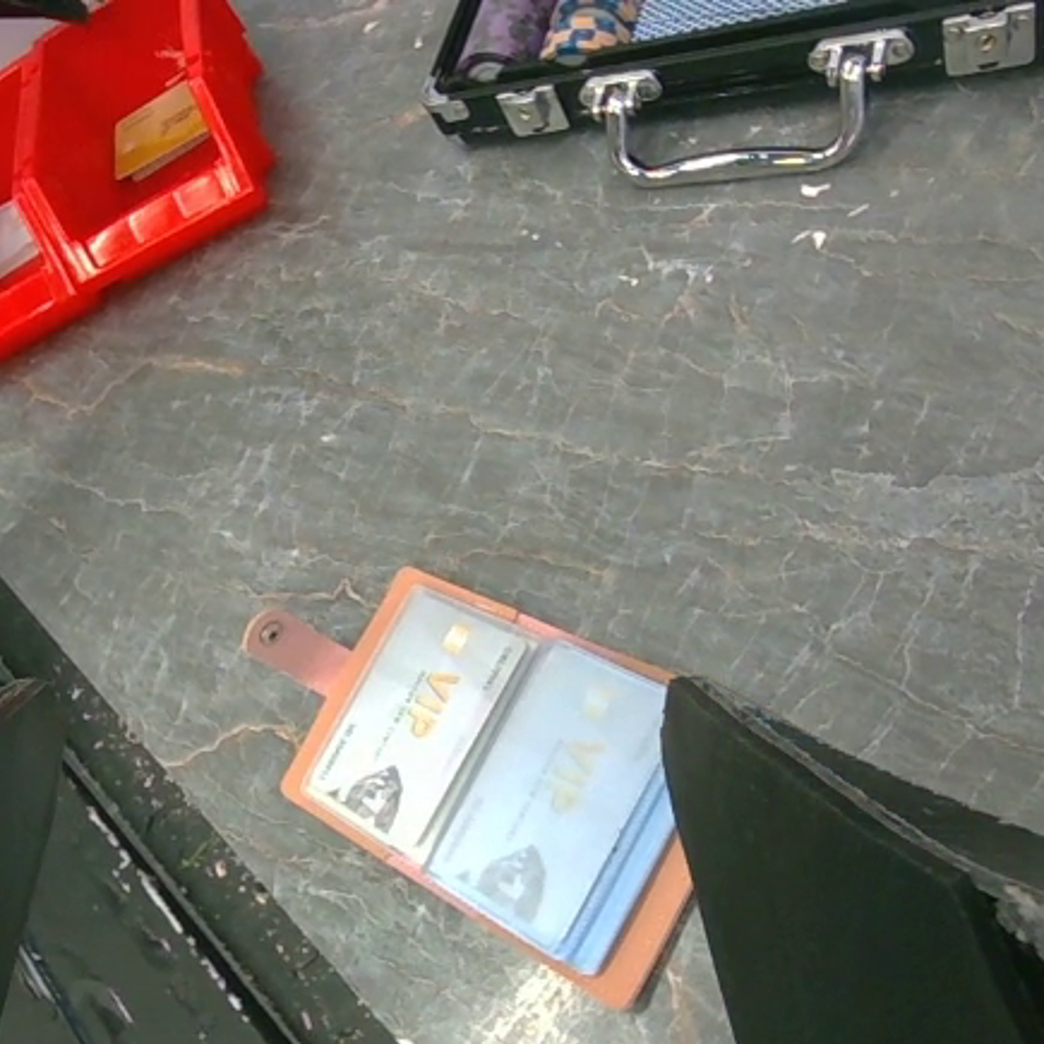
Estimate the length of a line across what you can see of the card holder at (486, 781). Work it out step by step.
True span: about 10.3 cm
Opposite edges: (405, 875), (560, 630)
Span in the image = sqrt((560 - 405)^2 + (875 - 630)^2) = 290 px
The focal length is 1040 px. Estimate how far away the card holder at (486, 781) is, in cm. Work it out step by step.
Depth = focal length * true span / span in the image = 1040 * 10.3 / 290 = 36.9 cm
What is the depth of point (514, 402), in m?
0.437
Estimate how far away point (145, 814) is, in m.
0.450
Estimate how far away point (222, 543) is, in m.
0.489
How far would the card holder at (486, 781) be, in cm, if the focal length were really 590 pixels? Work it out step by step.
Depth = focal length * true span / span in the image = 590 * 10.3 / 290 = 21.0 cm
